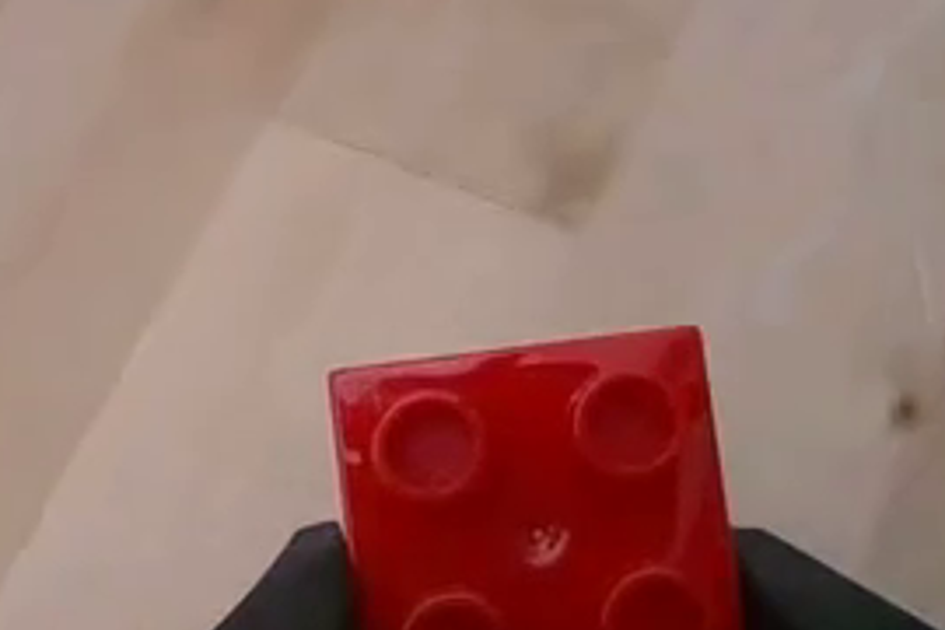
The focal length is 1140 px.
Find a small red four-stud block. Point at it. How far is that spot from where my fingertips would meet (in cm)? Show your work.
Where the fingertips would meet: at (516, 604), depth ≈ 11.0 cm
Small red four-stud block: at (533, 526), depth ≈ 9.2 cm
Forward = object depth − fingertip depth = 9.2 − 11.0 = -1.8 cm
Right of the fingertips ≈ 0.0 cm
Down from the fingertips ≈ -0.9 cm
Total distance = √(forward² + right² + down²) = √((-1.8)² + 0.0² + (-0.9)²) = 2.0 cm
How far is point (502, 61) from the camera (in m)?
0.156
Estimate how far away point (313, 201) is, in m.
0.153
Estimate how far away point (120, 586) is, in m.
0.139
